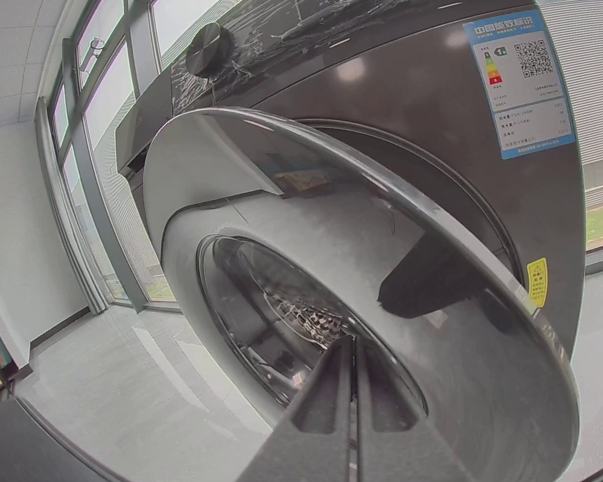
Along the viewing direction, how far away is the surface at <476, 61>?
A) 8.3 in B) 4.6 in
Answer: B)
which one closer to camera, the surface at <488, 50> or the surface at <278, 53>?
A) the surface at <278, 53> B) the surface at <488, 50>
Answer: B)
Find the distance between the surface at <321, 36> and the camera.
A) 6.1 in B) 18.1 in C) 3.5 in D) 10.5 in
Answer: A)
